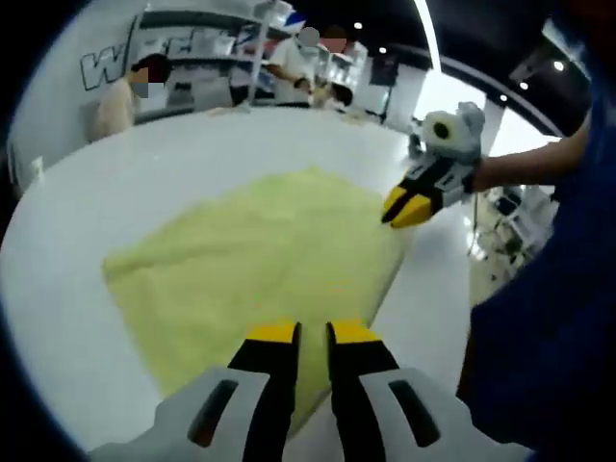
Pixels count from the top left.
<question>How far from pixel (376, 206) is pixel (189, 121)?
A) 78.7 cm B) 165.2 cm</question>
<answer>A) 78.7 cm</answer>
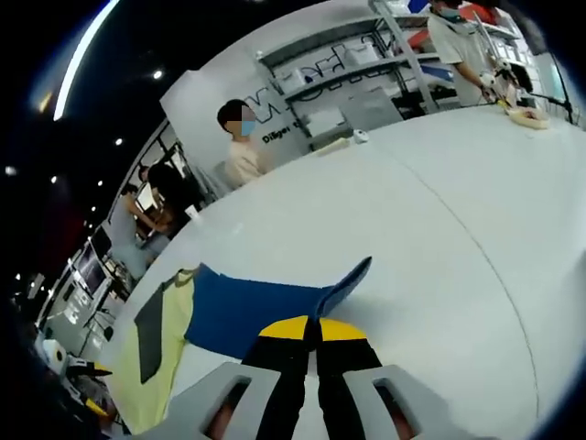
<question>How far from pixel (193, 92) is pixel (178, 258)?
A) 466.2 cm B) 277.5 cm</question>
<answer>B) 277.5 cm</answer>
